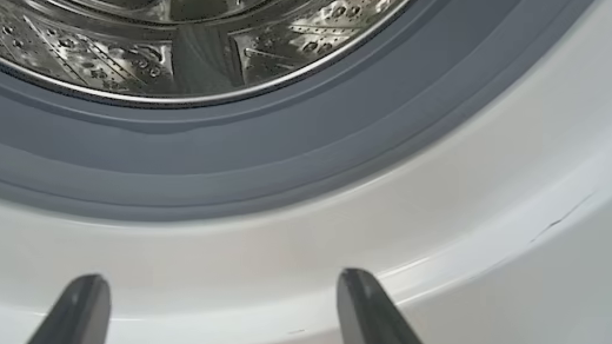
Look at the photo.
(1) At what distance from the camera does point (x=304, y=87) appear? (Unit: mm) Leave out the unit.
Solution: 303
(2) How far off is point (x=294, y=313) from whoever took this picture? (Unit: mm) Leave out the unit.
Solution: 325
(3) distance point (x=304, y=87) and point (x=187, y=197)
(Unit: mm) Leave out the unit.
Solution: 83
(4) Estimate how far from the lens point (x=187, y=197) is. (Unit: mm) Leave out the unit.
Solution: 279
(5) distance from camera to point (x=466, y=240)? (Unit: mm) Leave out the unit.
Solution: 309
